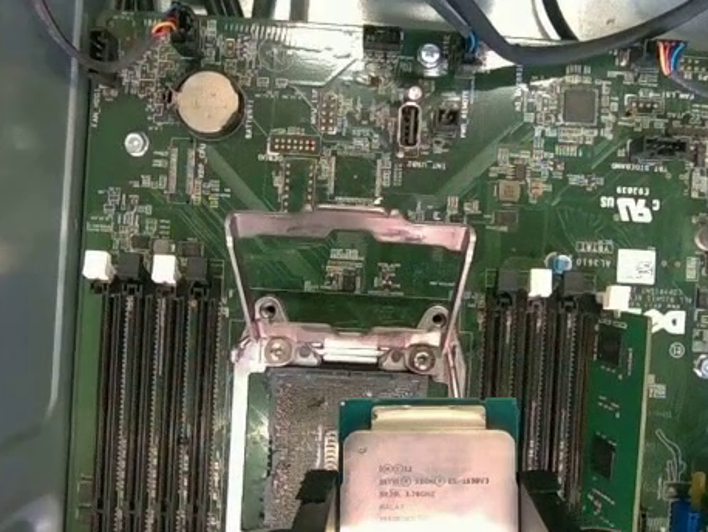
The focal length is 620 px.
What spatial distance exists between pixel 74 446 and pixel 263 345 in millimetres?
71

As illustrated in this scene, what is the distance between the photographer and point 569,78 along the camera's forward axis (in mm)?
201

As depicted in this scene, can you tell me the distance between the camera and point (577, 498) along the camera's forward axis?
19.7cm

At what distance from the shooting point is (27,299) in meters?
0.18

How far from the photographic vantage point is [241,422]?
0.668 ft

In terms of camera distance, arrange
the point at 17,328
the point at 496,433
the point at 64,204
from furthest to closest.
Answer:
1. the point at 64,204
2. the point at 17,328
3. the point at 496,433

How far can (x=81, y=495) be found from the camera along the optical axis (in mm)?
206

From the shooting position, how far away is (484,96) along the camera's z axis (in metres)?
0.20

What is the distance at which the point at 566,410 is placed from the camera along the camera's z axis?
0.20 meters

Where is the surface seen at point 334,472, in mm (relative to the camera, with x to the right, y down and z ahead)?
(-5, 51, 153)

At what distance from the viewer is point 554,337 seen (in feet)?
0.65

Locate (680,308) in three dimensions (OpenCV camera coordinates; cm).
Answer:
(11.1, 1.4, 20.1)

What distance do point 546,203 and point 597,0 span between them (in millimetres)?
79

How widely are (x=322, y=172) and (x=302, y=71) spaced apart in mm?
34

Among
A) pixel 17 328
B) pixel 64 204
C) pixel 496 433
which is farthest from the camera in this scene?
pixel 64 204

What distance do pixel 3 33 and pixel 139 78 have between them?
48mm

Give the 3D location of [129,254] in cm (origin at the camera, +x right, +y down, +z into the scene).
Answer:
(-6.8, -0.4, 19.0)

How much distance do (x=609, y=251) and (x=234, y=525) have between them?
15.4cm

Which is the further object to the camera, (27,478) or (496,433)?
(27,478)

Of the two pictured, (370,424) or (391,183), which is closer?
(370,424)

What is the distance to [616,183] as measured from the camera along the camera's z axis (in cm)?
20.1

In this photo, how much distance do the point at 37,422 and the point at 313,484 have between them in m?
0.10

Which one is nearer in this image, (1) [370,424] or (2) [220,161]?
(1) [370,424]
